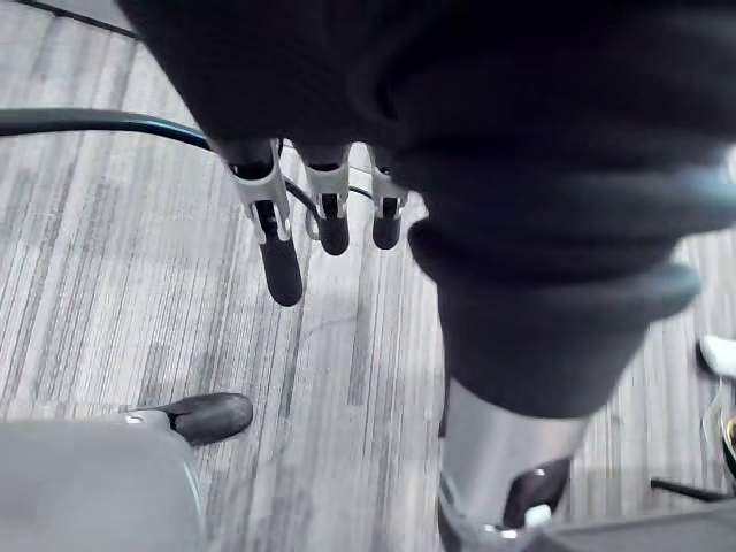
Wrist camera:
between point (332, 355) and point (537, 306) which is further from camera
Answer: point (332, 355)
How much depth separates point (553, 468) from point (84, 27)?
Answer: 47.2 centimetres
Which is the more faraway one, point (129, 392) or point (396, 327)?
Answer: point (396, 327)
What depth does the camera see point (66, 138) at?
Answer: 52.9 centimetres
